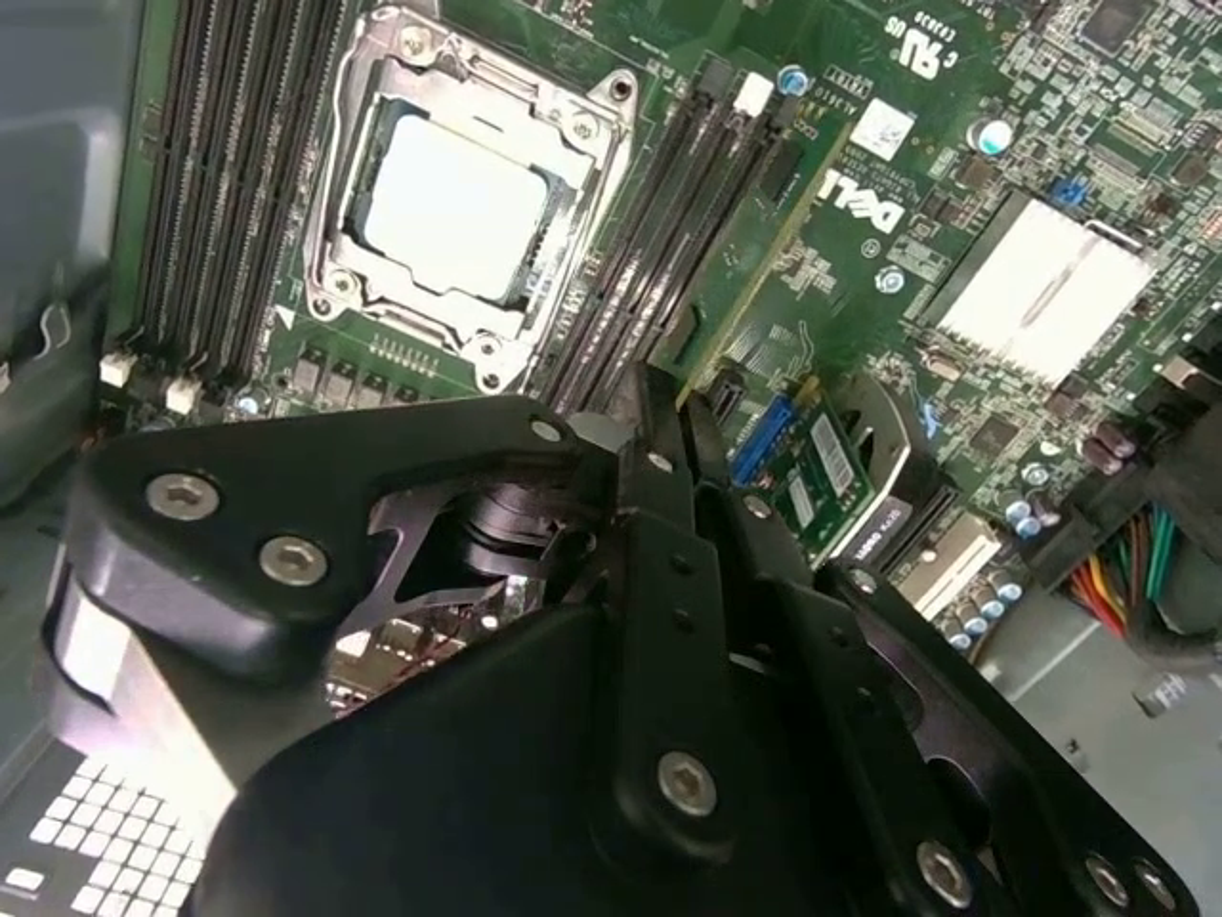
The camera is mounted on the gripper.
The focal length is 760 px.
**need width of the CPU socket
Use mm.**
77 mm

